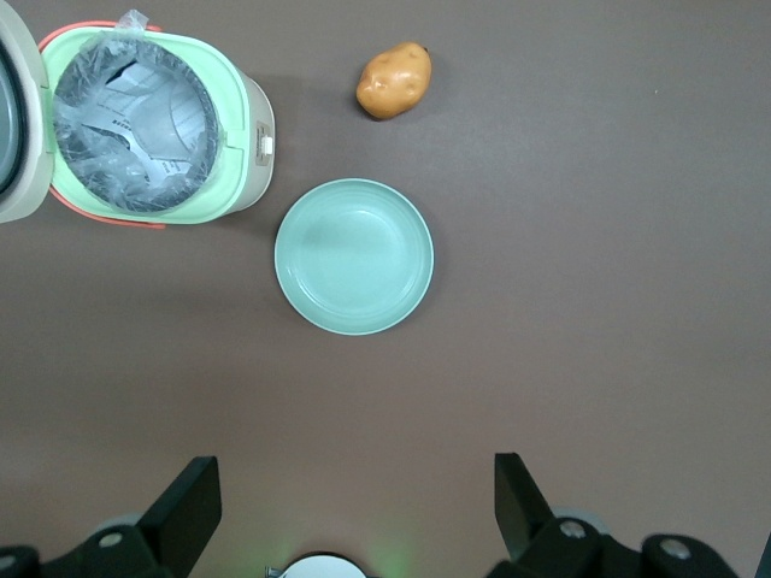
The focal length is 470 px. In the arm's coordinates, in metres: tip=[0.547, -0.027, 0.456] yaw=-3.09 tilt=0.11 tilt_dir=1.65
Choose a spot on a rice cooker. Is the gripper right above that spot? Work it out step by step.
Rice cooker: at (145, 127)
Spot straight below the gripper: (383, 247)
Gap right in the picture ≈ -0.193 m
Gap up in the picture ≈ 0.133 m
Picture right, in the arm's axes = (cos(yaw), sin(yaw)) = (cos(-3.09), sin(-3.09)) = (-0.999, -0.052)
Picture up, in the arm's axes = (-sin(yaw), cos(yaw)) = (0.052, -0.999)
Move = gap right * picture right + gap up * picture up = -0.193 * (-0.999, -0.052) + 0.133 * (0.052, -0.999) = (0.200, -0.123) m
New position = tip + move = (0.547, -0.027) + (0.200, -0.123) = (0.747, -0.150) m
Length of the move = sqrt(0.200^2 + (-0.123)^2) = 0.235 m
Lined up (within 0.02 m)? 0.235 >= 0.02, so no
